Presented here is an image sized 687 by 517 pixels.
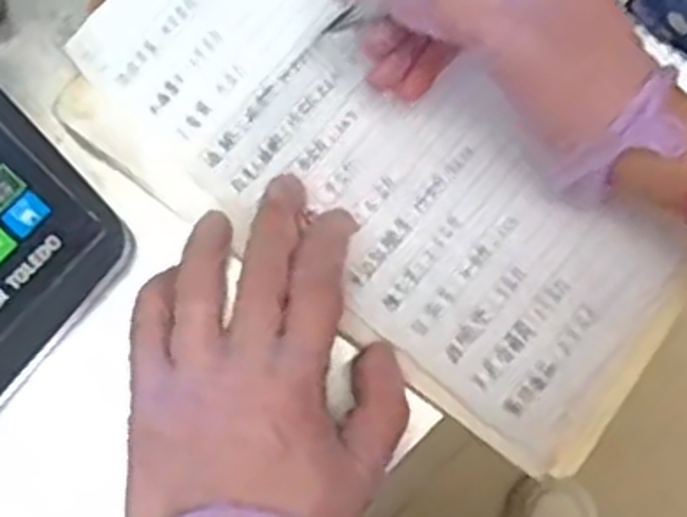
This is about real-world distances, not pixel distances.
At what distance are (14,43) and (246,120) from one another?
113mm

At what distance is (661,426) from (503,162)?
836mm

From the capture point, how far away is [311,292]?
15.97 inches

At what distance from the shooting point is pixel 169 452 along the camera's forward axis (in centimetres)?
40.1

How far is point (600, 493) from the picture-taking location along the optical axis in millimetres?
1215

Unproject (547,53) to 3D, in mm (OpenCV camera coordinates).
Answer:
(71, -72, 371)

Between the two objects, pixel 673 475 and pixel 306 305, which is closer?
pixel 306 305

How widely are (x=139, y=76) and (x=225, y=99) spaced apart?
0.037 meters

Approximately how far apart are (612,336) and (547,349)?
0.089 feet

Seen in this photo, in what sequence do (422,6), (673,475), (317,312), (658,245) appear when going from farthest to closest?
(673,475) → (658,245) → (317,312) → (422,6)

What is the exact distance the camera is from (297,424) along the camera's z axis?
39.4cm

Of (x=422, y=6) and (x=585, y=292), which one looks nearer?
(x=422, y=6)

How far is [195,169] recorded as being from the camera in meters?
0.430

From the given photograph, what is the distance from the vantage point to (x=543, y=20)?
364 mm

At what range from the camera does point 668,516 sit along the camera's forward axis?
1200mm

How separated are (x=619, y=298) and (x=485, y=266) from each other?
56mm

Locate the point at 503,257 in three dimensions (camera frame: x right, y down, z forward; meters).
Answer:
(0.065, -0.001, 0.440)

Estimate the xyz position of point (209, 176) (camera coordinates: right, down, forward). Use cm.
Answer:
(-5.5, -3.4, 43.2)

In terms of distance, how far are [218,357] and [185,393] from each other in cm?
1.8

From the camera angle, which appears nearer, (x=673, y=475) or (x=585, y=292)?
(x=585, y=292)

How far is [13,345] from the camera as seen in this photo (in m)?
0.410

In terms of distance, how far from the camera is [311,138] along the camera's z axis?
17.58 inches

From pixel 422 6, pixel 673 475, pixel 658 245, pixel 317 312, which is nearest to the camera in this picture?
pixel 422 6
